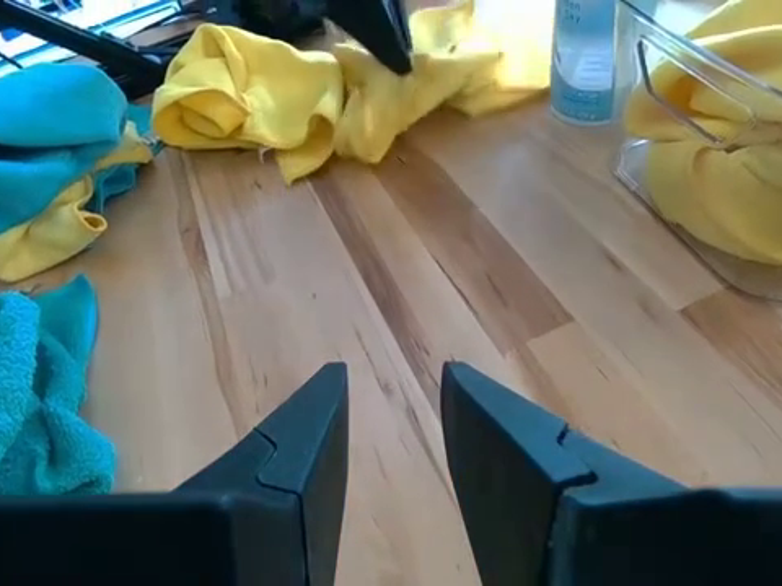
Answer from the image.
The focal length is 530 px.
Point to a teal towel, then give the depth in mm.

[25, 134], 356 mm

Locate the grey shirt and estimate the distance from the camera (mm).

This photo doesn't show any grey shirt.

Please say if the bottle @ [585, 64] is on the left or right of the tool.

That's right.

